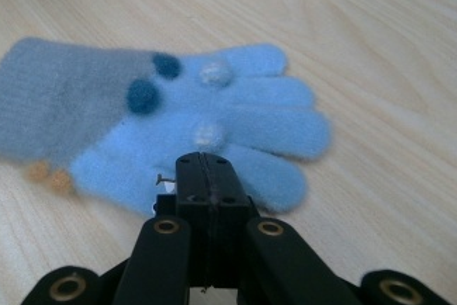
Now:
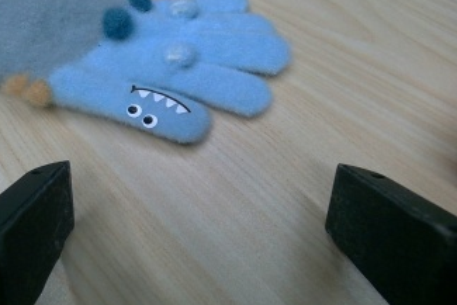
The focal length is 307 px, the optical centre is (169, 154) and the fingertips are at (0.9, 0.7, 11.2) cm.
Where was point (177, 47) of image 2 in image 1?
[207, 128]
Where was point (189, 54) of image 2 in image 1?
[219, 139]
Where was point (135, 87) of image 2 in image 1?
[161, 178]
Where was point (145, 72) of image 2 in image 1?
[172, 156]
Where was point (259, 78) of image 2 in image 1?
[295, 163]
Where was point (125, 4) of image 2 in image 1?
[152, 73]
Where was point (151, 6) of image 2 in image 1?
[179, 71]
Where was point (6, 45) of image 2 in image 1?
[26, 126]
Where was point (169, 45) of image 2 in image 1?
[198, 125]
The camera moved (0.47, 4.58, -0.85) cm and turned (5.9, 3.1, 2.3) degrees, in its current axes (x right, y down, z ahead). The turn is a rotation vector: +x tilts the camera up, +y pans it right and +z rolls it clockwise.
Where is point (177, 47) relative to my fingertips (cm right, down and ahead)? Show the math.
In image 1: (207, 128)
Lens distortion: small
Without the rotation = (207, 128) rotated by (-5.9, -3.1, -2.3) degrees = (190, 159)
Disparity in y = 159 − 47 = 112 px
Pixels from centre = 159 − 154 = 5 px
Depth = (focal length × move down − pixels from centre × move ahead) ÷ disparity = (307 × 4.58 − 5 × (-0.85)) ÷ 112 = (1406.06 − (-4.25)) ÷ 112 = 1410.31 ÷ 112 = 12.6 cm
Right of the camera = (x − centre x) × depth ÷ focal length = (177 − 169) × 12.6 ÷ 307 = 0.3 cm
Down from the camera = (y − centre y) × depth ÷ focal length = (47 − 154) × 12.6 ÷ 307 = -4.4 cm
From the fingertips = (right, down, depth) − fingertips = (0.3, -4.4, 12.6) − (0.9, 0.7, 11.2) = (-0.6, -5.1, 1.4) cm
Would the fingertips close on that exact spot? no
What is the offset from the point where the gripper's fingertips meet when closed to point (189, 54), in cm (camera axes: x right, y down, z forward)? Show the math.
In image 1: (219, 139)
Lens distortion: small
Without the rotation = (219, 139) rotated by (-5.9, -3.1, -2.3) degrees = (202, 169)
Disparity in y = 169 − 54 = 115 px
Pixels from centre = 169 − 154 = 15 px
Depth = (focal length × move down − pixels from centre × move ahead) ÷ disparity = (307 × 4.58 − 15 × (-0.85)) ÷ 115 = (1406.06 − (-12.75)) ÷ 115 = 1418.81 ÷ 115 = 12.3 cm
Right of the camera = (x − centre x) × depth ÷ focal length = (189 − 169) × 12.3 ÷ 307 = 0.8 cm
Down from the camera = (y − centre y) × depth ÷ focal length = (54 − 154) × 12.3 ÷ 307 = -4.0 cm
From the fingertips = (right, down, depth) − fingertips = (0.8, -4.0, 12.3) − (0.9, 0.7, 11.2) = (-0.1, -4.7, 1.1) cm
Would the fingertips close on that exact spot? no
